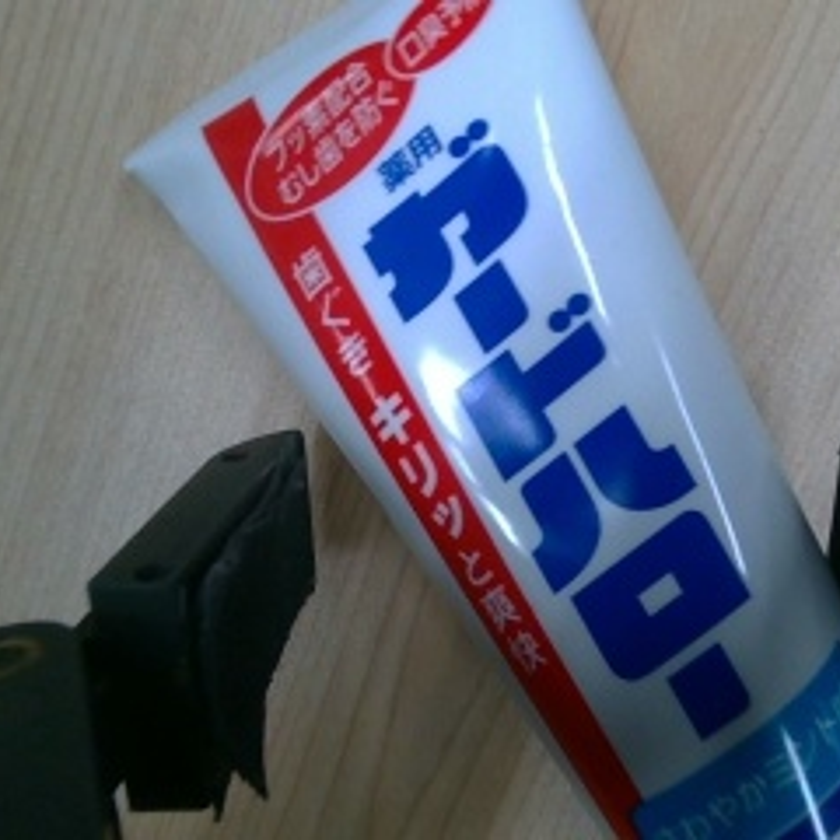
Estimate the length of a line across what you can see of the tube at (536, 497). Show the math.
True size: about 4.4 cm
Edge pixels: (431, 574), (729, 358)
Size in the image = sqrt((729 - 431)^2 + (574 - 358)^2) = 368 px
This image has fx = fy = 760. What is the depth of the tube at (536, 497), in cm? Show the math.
Depth = focal length * true size / size in the image = 760 * 4.4 / 368 = 9.1 cm
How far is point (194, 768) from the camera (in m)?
0.06
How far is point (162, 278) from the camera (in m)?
0.11
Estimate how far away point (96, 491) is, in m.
0.11
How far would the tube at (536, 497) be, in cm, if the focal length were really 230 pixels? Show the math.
Depth = focal length * true size / size in the image = 230 * 4.4 / 368 = 2.8 cm
